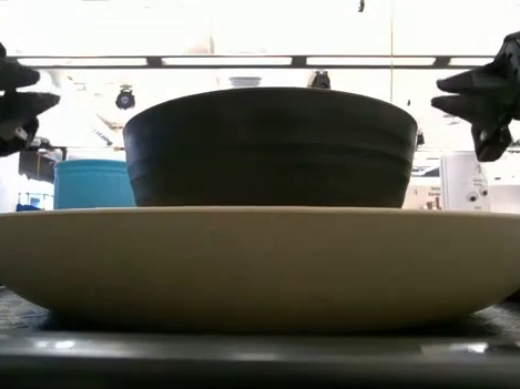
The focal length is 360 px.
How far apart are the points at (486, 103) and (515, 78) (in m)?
0.055
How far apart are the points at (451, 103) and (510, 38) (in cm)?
10.3
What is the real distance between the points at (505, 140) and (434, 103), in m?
0.100
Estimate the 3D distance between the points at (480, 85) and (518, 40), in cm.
9.4
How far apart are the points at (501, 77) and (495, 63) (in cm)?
1.6
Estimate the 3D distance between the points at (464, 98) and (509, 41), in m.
0.085
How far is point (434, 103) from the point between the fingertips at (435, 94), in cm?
1.1
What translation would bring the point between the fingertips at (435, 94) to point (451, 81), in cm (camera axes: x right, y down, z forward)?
0.9, -1.0, -1.8
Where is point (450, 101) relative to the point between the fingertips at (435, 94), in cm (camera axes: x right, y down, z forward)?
2.1, 0.6, 0.5
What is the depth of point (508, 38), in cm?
42.2
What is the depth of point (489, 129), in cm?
41.3
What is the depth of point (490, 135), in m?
0.419
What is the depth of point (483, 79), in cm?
38.4
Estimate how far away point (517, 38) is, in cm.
40.8
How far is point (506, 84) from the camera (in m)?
0.365
